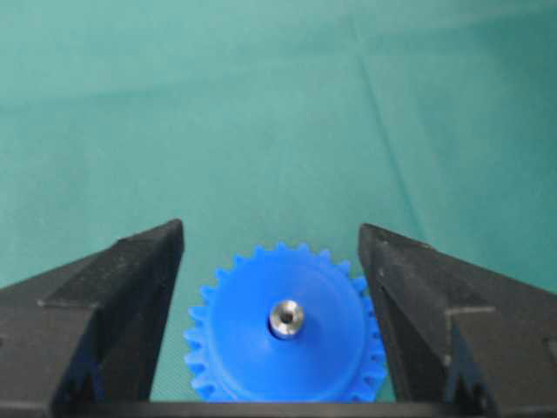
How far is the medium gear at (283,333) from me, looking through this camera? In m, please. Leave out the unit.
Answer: 0.197
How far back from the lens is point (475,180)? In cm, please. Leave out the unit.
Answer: 28.3
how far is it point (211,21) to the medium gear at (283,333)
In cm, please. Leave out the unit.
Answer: 22.1
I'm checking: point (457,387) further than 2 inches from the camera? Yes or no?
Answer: Yes.
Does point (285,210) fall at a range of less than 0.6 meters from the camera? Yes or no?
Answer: Yes.
